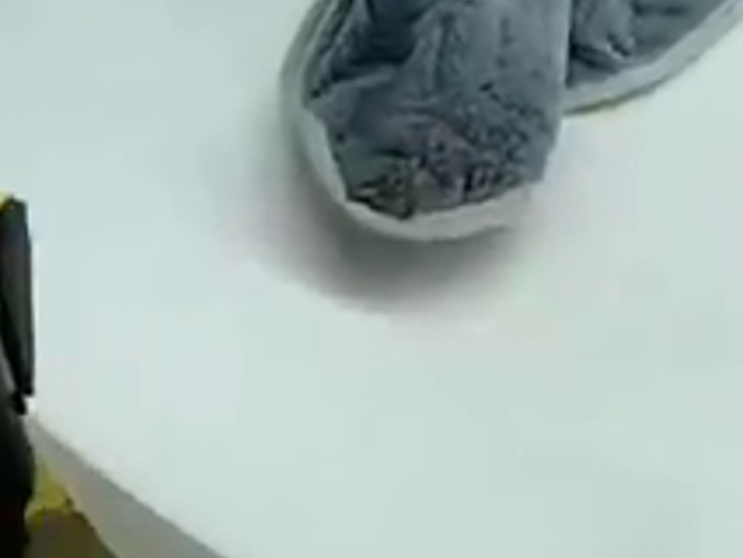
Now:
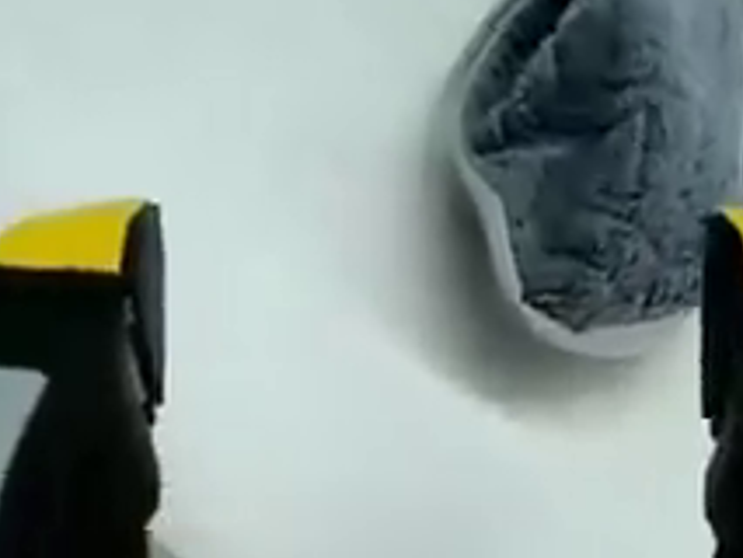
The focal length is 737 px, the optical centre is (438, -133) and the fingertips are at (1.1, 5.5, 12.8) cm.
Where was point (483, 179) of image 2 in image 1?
[315, 117]
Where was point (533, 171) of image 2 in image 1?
[351, 96]
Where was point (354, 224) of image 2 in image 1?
[215, 182]
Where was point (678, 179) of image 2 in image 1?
[478, 75]
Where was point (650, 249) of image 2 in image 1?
[457, 136]
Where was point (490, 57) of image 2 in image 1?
[326, 24]
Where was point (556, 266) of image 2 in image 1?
[371, 165]
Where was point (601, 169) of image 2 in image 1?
[408, 80]
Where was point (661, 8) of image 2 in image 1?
out of view
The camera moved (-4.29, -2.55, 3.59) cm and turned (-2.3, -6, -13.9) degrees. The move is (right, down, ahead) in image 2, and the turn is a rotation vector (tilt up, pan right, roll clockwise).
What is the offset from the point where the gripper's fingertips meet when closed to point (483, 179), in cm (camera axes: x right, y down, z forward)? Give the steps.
In image 1: (315, 117)
Lens distortion: too large to triangulate
Depth by eye ~ 18.2 cm
Right of the camera ~ 1.2 cm
Down from the camera ~ 8.3 cm
From the fingertips = (right, down, depth) - fingertips = (1.2, 8.3, 18.2) - (1.1, 5.5, 12.8) = (0.1, 2.8, 5.4) cm
If I closed now, would that point be between the fingertips? no
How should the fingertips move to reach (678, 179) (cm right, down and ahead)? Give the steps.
In image 1: (478, 75)
Lens distortion: too large to triangulate
Depth by eye ~ 17.1 cm
Right of the camera ~ 6.2 cm
Down from the camera ~ 8.1 cm
From the fingertips = (right, down, depth) - fingertips = (6.2, 8.1, 17.1) - (1.1, 5.5, 12.8) = (5.1, 2.6, 4.3) cm
If I closed now, would that point be between the fingertips? no
